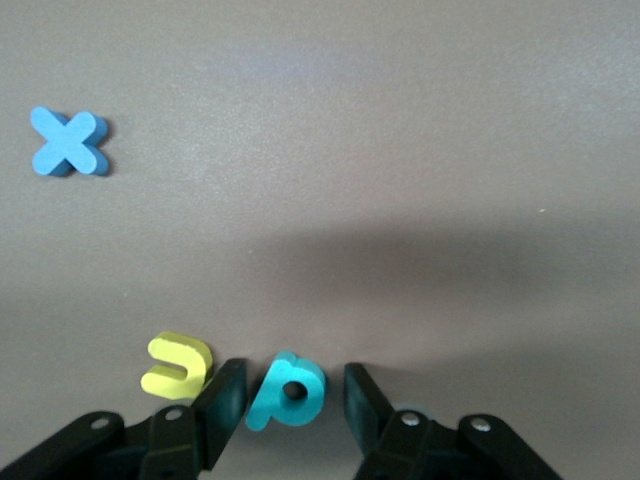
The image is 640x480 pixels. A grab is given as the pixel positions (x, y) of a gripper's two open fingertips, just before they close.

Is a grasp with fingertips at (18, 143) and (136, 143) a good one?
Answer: Yes

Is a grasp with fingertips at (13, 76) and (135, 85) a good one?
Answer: No

